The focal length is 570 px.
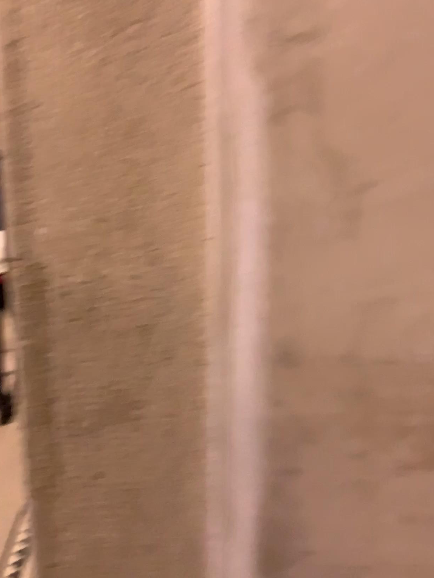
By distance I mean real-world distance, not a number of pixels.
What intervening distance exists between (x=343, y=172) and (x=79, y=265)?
22 centimetres

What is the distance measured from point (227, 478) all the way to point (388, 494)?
0.12m

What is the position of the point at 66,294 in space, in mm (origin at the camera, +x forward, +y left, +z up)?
(469, 123, -4)

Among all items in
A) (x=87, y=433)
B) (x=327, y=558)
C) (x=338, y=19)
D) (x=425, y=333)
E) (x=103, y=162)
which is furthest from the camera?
(x=87, y=433)

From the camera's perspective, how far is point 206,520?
523mm

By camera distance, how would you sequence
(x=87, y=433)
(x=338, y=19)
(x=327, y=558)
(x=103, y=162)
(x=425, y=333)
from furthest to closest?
(x=87, y=433)
(x=103, y=162)
(x=327, y=558)
(x=425, y=333)
(x=338, y=19)

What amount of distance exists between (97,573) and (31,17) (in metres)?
0.47

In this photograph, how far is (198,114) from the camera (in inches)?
18.2

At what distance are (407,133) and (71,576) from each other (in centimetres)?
46

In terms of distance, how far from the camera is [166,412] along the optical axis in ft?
1.64

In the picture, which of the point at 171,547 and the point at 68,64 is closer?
the point at 68,64

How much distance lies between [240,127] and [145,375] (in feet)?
0.74

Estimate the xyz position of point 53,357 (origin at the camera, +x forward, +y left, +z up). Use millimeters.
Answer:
(479, 137, -57)

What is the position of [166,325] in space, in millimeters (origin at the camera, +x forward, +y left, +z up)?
(485, 43, -31)

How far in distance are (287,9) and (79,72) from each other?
0.17 meters

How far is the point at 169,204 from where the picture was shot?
1.53 ft

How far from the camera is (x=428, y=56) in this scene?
0.35 meters

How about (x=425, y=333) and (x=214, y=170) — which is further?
(x=214, y=170)

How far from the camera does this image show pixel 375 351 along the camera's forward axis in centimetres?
39

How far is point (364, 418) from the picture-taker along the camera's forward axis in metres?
0.40

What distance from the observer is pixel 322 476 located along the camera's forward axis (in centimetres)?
41

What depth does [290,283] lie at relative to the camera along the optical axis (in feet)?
1.28
